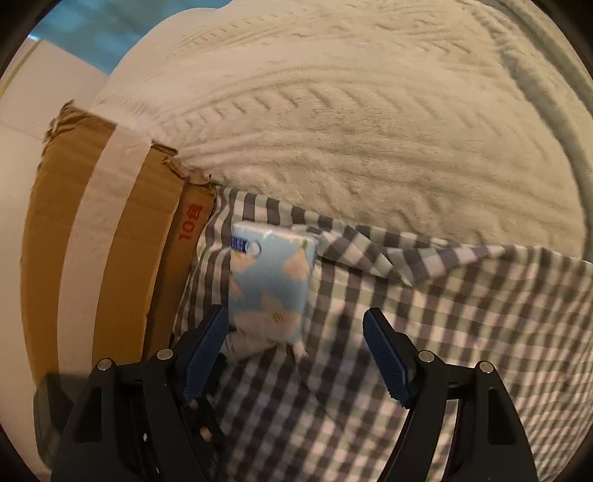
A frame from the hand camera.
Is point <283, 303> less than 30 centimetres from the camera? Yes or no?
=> Yes
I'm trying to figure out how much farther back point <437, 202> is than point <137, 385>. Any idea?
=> 5.6 centimetres
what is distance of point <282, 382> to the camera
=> 14.1 centimetres
